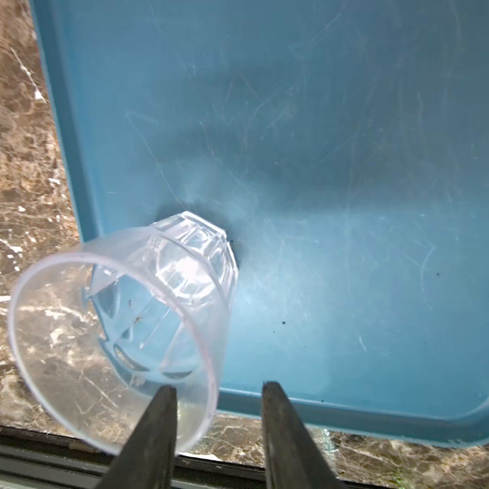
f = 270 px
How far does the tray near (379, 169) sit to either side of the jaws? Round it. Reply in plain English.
Centering the tool tip on the tray near (379, 169) calls for a sideways translation of 8 cm right.

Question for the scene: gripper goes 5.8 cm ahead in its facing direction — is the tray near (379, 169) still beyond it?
yes

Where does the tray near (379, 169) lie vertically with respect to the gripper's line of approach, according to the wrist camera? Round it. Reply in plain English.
For the arm to point straight at the tray near (379, 169), its up/down shift in the gripper's own frame is 6 cm up.

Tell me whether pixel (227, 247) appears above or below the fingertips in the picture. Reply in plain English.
In the picture, pixel (227, 247) is above the fingertips.

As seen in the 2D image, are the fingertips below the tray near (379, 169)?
Yes.

